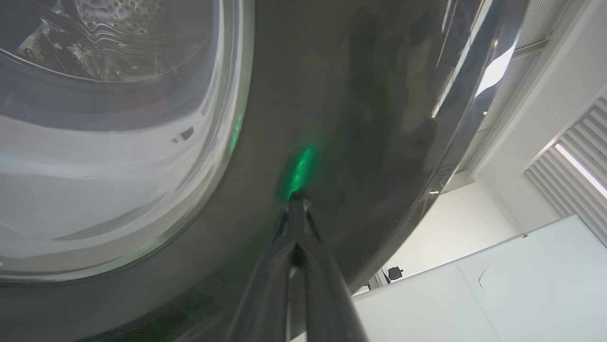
1. Estimate the true distance between the point at column 482, row 257 and the point at column 506, row 255. Tell me briefly.
0.13 meters
2. Estimate the true distance between the point at column 492, row 255 and the point at column 499, row 281. Tell me briefly.
0.15 meters
3. Estimate the true distance between the point at column 403, row 288 and the point at column 393, row 298. Tell me briefly.
0.09 meters
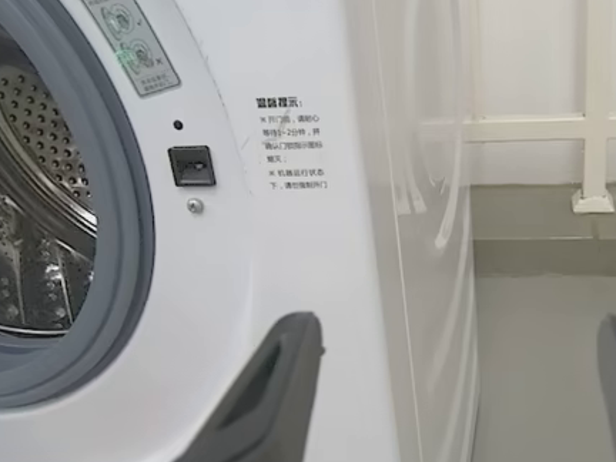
4. Estimate the true distance between the point at column 273, row 160 and the point at column 191, row 258. Tell me briefly.
0.09 meters
5. Estimate the true distance between the point at column 575, row 83 and the point at column 127, row 332. Tell me briefly.
0.95 meters
6. Estimate the true distance between the point at column 388, row 297 and the point at column 485, row 141. Tell me briefly.
0.97 meters
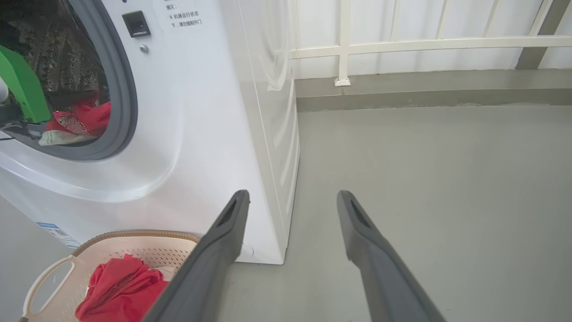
7. Estimate the true distance between the white washing machine at column 200, row 134 and the white railing at column 403, row 43. Tell me briefly.
1.00 meters
8. Estimate the true distance between the point at column 313, row 120 and the point at column 360, row 17. Tell me briefly.
0.46 meters
9. Estimate the true distance between the point at column 55, row 224 and the point at column 509, row 272. Tell me briefly.
0.94 meters
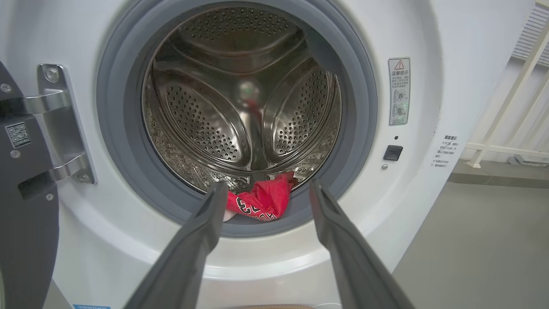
10. Estimate the true distance between the point at column 492, row 42 and the point at column 121, row 66. Tell me briefly.
0.41 meters
11. Estimate the true distance between the door hinge bracket at column 60, row 124 and the point at column 51, row 55. Tell me briefly.
0.07 meters
12. Estimate the true distance between the point at column 95, row 208 and the point at column 125, row 184. Tell me briefly.
0.08 meters
